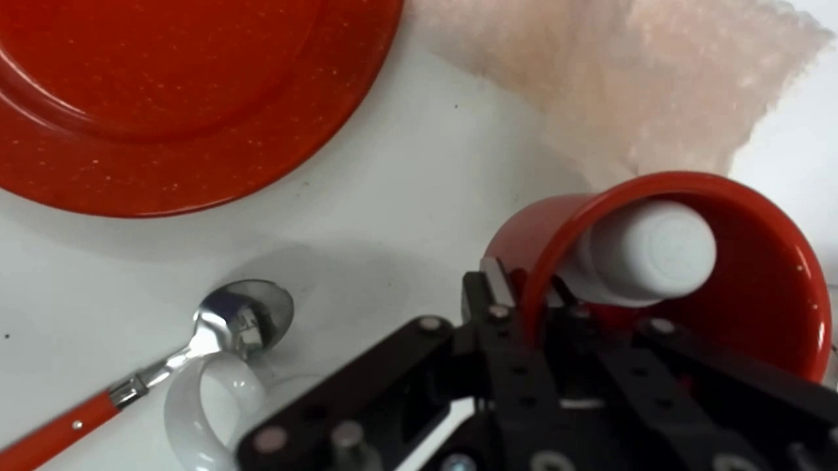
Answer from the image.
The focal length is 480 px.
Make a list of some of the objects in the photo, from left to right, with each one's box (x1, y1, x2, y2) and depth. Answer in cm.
- red plate: [0, 0, 402, 217]; 25.0 cm
- spoon with red handle: [0, 280, 294, 471]; 24.6 cm
- white mug: [164, 353, 322, 471]; 18.8 cm
- white plastic bottle: [557, 200, 716, 307]; 13.5 cm

